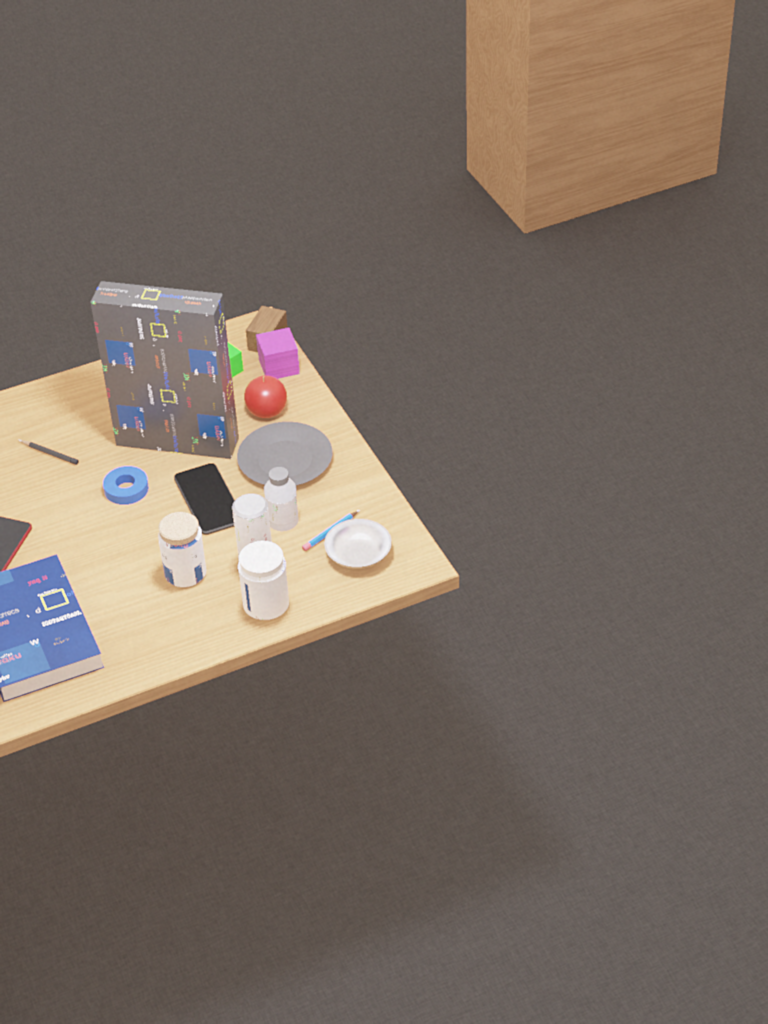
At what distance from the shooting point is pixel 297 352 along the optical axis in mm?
3217

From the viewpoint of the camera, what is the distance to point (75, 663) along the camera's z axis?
108.76 inches

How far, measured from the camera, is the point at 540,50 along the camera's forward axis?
14.360 feet

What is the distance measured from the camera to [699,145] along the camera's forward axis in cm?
479.3

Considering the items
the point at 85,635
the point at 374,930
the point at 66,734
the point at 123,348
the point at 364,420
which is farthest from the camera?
the point at 364,420

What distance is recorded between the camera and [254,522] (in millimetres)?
2826

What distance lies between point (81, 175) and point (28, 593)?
92.78 inches

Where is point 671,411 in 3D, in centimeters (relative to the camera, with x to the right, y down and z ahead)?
(64.3, -22.5, 424.1)

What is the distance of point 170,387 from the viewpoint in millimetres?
3017

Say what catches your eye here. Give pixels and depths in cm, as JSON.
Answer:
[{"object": "bowl", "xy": [358, 543], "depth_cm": 295.2}, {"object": "pencil", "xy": [51, 452], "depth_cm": 311.7}]

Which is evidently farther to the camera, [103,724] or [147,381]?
[103,724]

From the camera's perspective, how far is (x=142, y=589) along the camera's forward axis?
9.520 feet

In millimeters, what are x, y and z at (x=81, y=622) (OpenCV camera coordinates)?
(-449, 164, 2813)

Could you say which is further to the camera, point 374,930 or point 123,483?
point 374,930

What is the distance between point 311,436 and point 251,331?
261 mm

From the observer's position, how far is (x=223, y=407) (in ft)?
9.92

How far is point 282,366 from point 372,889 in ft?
3.08

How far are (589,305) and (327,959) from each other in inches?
73.83
